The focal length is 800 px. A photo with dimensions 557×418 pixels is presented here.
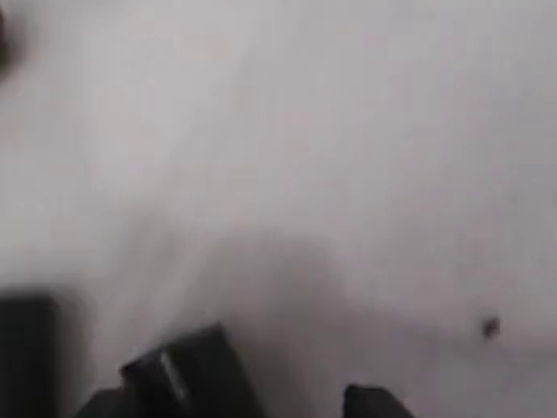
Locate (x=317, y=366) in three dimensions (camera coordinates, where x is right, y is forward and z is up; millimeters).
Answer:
(6, 122, -24)

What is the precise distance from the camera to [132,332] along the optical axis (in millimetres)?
120

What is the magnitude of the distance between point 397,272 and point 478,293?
1.3cm

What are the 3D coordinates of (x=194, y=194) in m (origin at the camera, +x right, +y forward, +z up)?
(-0.013, 0.124, 0.002)

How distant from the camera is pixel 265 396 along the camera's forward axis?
0.12 metres

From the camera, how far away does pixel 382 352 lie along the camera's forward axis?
0.405ft

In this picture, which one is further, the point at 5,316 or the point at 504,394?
the point at 504,394

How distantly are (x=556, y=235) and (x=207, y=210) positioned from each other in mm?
55

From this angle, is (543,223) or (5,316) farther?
(543,223)

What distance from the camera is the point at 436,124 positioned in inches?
5.08

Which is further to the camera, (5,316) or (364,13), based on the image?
(364,13)

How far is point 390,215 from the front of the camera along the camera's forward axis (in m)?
0.13

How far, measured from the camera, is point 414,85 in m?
0.13

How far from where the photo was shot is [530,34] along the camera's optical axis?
13.3 cm

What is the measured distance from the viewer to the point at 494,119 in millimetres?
130

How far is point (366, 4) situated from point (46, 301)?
0.224ft

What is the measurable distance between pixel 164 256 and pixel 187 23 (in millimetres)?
37

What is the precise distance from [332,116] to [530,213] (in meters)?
0.04

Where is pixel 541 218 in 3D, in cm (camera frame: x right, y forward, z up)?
(4.1, 12.9, -0.2)

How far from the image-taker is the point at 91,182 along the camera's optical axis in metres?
0.12
